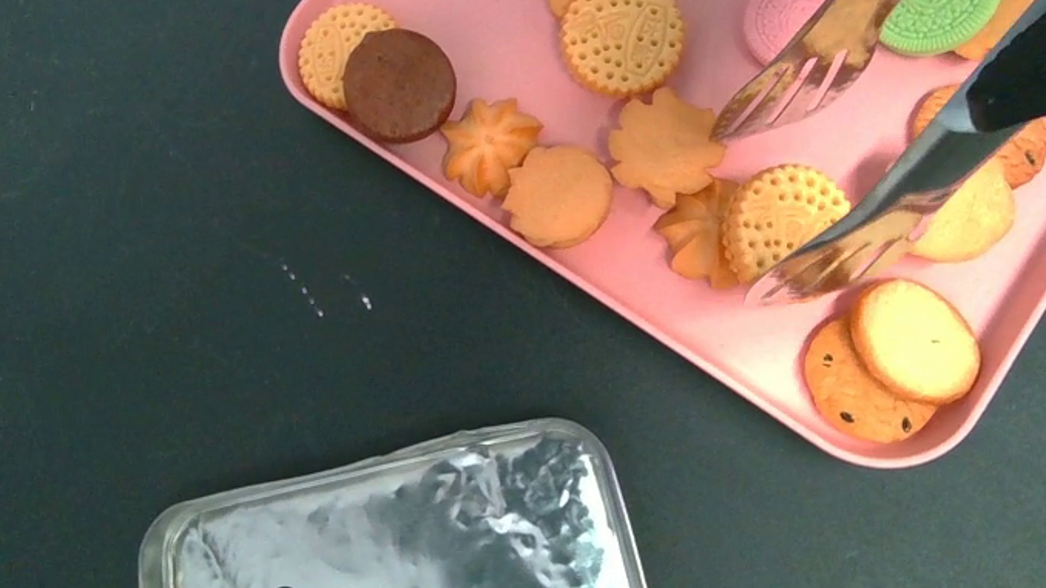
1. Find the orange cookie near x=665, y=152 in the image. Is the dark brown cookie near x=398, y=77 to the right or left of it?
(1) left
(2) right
1
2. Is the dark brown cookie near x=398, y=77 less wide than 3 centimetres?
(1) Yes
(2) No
2
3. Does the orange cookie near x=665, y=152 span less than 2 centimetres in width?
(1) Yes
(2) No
2
